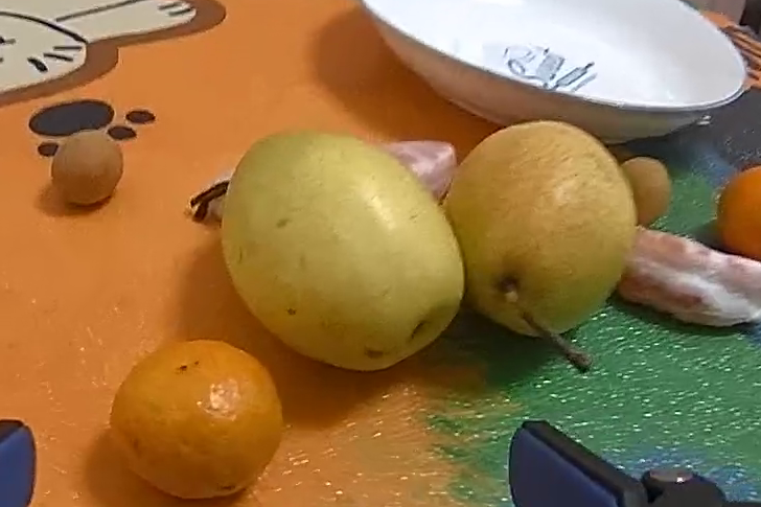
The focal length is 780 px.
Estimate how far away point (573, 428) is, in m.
0.207
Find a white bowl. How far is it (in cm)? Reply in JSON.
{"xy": [523, 36], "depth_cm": 40.4}
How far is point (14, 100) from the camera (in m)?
0.338
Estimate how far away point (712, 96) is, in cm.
32.2
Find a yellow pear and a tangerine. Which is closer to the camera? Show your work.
Yellow pear: at (343, 257), depth ~ 18.9 cm
Tangerine: at (198, 413), depth ~ 16.8 cm
Depths: 16.8 < 18.9
Closer: tangerine
